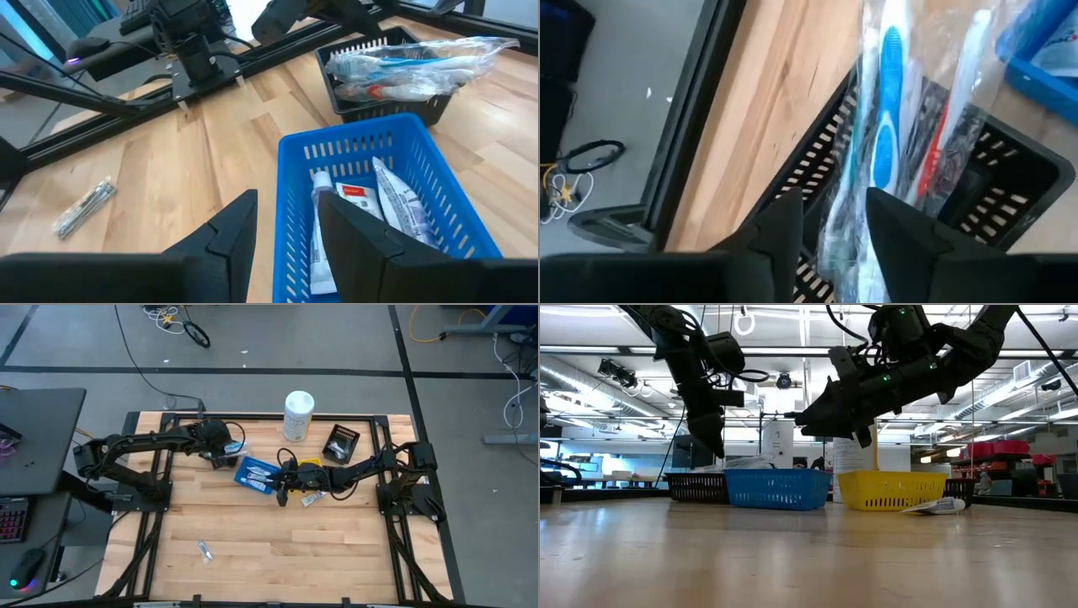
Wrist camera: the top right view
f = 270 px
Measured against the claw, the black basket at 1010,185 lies right.
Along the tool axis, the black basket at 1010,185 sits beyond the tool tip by 3.3 centimetres.
